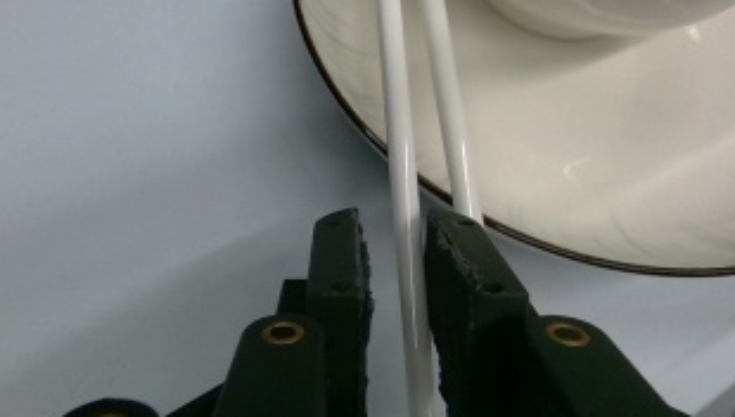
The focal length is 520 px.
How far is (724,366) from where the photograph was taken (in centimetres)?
14.4

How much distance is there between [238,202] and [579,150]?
10.3 cm

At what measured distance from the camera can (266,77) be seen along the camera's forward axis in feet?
0.543

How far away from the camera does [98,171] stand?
0.145 meters

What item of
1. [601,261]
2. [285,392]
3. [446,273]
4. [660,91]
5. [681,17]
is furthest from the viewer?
[660,91]

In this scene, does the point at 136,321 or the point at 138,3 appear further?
the point at 138,3

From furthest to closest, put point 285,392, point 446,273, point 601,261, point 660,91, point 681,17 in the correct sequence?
point 660,91 > point 681,17 > point 601,261 > point 446,273 > point 285,392

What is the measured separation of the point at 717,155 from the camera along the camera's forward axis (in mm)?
162

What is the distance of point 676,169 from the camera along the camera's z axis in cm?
15.9

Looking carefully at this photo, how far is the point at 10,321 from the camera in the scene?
126mm

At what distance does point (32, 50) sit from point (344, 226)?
131 mm

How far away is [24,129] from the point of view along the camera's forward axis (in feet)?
0.486

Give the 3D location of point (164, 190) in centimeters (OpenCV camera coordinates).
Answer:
(-5.8, -0.5, 14.5)

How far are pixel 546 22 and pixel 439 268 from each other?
0.333ft

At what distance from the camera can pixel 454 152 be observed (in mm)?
110

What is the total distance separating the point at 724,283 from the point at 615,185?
44 mm

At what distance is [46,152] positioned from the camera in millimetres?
146

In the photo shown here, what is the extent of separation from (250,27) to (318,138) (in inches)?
1.93

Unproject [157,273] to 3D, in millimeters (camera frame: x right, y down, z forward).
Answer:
(-56, 18, 135)

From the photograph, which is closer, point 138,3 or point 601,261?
point 601,261

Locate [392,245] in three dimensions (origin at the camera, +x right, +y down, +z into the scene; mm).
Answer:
(7, 11, 147)

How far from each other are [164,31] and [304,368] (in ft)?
0.471
